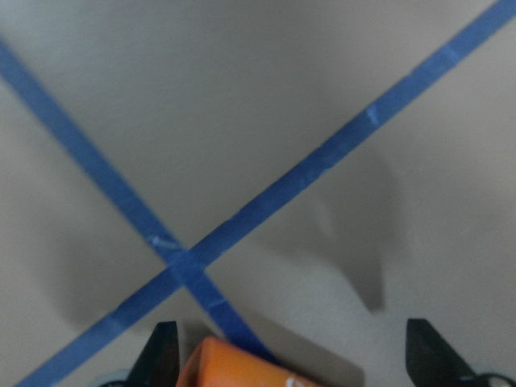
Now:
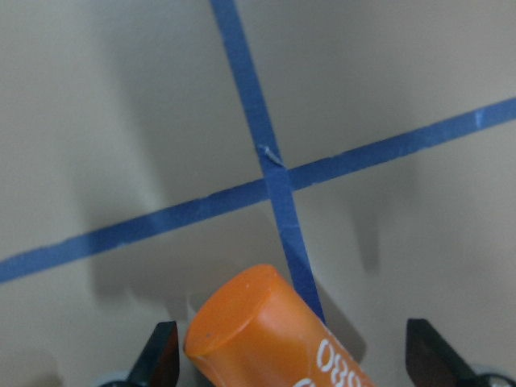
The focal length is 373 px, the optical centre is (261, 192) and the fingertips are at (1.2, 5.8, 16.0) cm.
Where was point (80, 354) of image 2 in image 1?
out of view
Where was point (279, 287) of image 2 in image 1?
[224, 362]
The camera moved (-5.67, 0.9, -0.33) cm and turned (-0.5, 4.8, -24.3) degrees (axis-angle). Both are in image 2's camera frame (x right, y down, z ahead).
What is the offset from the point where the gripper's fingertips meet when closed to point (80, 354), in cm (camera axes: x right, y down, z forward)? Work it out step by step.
Match in image 1: out of view, so can't triangulate
Estimated depth ~ 17.2 cm
Right of the camera = (x - centre x) * depth / focal length = (80 - 261) * 17.2 / 373 = -8.3 cm
Down from the camera = (y - centre y) * depth / focal length = (354 - 192) * 17.2 / 373 = 7.5 cm
From the fingertips = (right, down, depth) - fingertips = (-8.3, 7.5, 17.2) - (1.2, 5.8, 16.0) = (-9.5, 1.7, 1.2) cm
Would closing now pinch that exact spot? no
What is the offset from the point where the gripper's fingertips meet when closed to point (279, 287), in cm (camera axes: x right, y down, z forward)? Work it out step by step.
Match in image 1: (224, 362)
Lens distortion: small
Without the rotation = (224, 362) rotated by (0.5, -4.8, 24.3) degrees = (126, 324)
Parallax in x = 126 - 279 = -153 px
Pixels from centre = 126 - 261 = -135 px
Depth = (focal length * move right - pixels from centre * move ahead) / parallax = (373 * (-5.67) - (-135) * (-0.33)) / (-153) = (-2114.91 - 44.55) / (-153) = -2159.46 / (-153) = 14.1 cm
Right of the camera = (x - centre x) * depth / focal length = (279 - 261) * 14.1 / 373 = 0.7 cm
Down from the camera = (y - centre y) * depth / focal length = (287 - 192) * 14.1 / 373 = 3.6 cm
From the fingertips = (right, down, depth) - fingertips = (0.7, 3.6, 14.1) - (1.2, 5.8, 16.0) = (-0.5, -2.2, -1.9) cm
Would closing now pinch that exact spot? no
